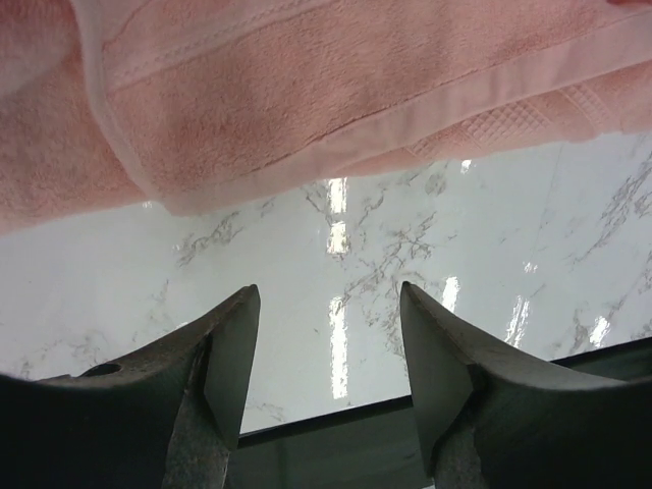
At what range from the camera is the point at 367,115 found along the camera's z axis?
0.168 m

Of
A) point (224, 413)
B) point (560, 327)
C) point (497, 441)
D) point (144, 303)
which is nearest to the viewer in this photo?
point (497, 441)

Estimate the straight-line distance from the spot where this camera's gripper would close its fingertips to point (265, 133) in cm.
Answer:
6.9

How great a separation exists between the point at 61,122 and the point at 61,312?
0.104 meters

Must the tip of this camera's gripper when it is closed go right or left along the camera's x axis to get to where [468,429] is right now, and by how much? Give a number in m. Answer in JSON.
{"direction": "right", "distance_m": 0.028}

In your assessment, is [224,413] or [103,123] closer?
[224,413]

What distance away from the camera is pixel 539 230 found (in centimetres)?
25.5

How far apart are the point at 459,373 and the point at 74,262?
0.595 ft

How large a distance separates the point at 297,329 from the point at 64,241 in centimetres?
12.9

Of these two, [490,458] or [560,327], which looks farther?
[560,327]

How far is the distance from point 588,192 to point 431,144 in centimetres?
13.2

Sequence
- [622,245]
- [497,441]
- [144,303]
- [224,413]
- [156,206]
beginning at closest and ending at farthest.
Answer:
[497,441], [224,413], [156,206], [144,303], [622,245]

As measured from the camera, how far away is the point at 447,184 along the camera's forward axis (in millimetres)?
220

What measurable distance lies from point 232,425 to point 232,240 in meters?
0.107

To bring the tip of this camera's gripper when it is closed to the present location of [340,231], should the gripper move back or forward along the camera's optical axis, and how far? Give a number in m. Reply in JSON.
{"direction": "forward", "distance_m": 0.067}

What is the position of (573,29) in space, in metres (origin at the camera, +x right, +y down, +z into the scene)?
(0.097, -0.088, 0.159)

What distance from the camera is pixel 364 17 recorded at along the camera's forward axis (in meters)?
0.152

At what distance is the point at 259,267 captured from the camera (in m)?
0.213

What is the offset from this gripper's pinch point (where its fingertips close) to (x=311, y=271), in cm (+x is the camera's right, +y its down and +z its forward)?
(-1.0, -0.4, 7.4)

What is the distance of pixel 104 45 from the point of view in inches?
5.08

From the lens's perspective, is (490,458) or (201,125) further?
(201,125)

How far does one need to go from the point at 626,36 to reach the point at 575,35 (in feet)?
0.064

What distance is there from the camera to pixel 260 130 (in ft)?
0.523

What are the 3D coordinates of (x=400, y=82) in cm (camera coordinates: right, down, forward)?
(2.9, -6.8, 16.5)

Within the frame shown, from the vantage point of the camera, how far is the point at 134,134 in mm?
144

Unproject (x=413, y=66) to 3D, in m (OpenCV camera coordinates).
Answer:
(0.034, -0.074, 0.164)

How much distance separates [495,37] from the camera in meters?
0.163
